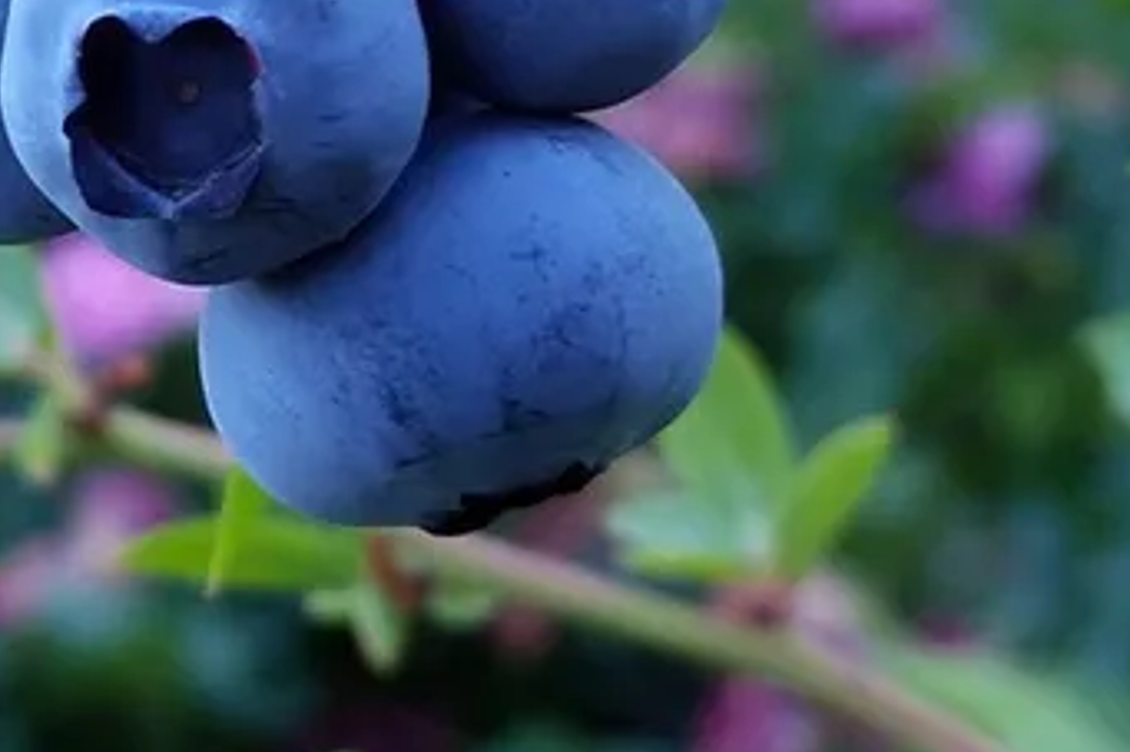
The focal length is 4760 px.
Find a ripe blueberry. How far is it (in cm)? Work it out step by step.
Pixel: (472, 329)
Edge pixels: (233, 448), (704, 223)
Apparent size = √((704 - 233)² + (448 - 223)²) = 522 px
Physical size ≈ 1.6 cm
Depth = focal length · physical size / apparent size = 4760 · 1.6 / 522 = 14.6 cm
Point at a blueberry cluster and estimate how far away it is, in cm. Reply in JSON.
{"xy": [286, 4], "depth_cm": 14.0}
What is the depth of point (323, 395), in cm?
14.8
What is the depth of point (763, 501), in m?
0.243
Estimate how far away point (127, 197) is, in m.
0.141
